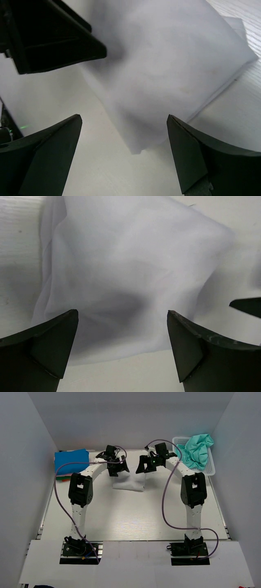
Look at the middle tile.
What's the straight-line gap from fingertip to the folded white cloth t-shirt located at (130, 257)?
~72 millimetres
